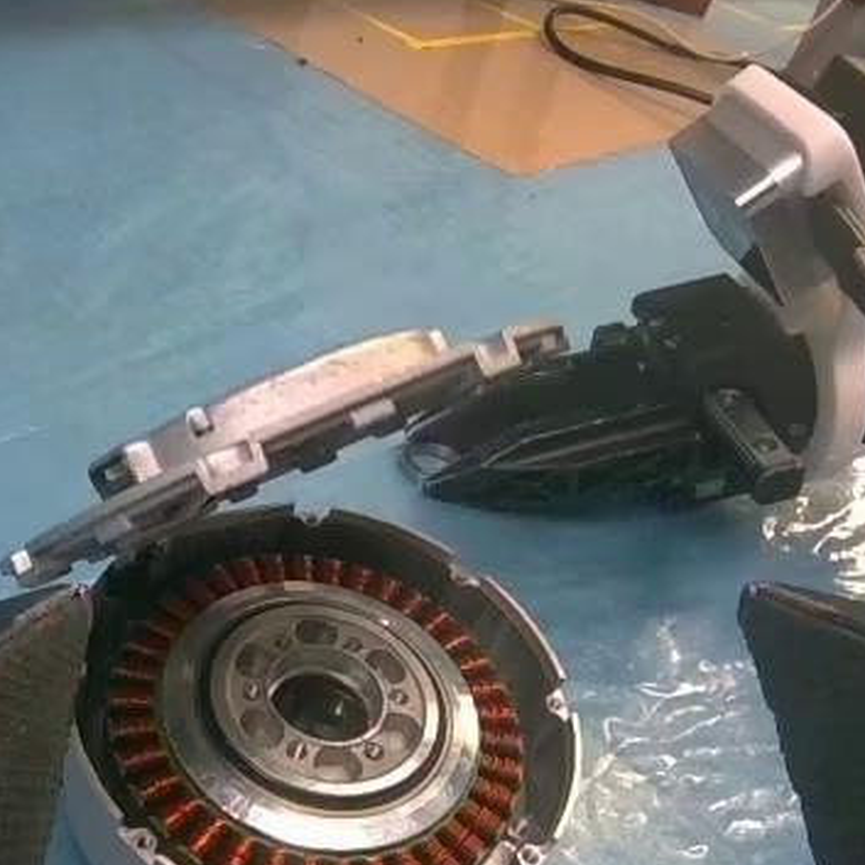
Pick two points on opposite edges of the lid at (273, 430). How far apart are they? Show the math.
Real span ≈ 1.3 cm
Edges: (253, 384), (290, 470)
Apparent span = √((290 - 253)² + (470 - 384)²) = 94 px
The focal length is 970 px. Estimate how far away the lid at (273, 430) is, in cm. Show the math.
Depth = focal length × real span / apparent span = 970 × 1.3 / 94 = 13.4 cm
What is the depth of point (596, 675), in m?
0.243
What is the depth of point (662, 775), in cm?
22.6
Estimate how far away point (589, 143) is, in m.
0.550
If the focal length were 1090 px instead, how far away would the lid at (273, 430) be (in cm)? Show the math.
Depth = focal length × real span / apparent span = 1090 × 1.3 / 94 = 15.1 cm
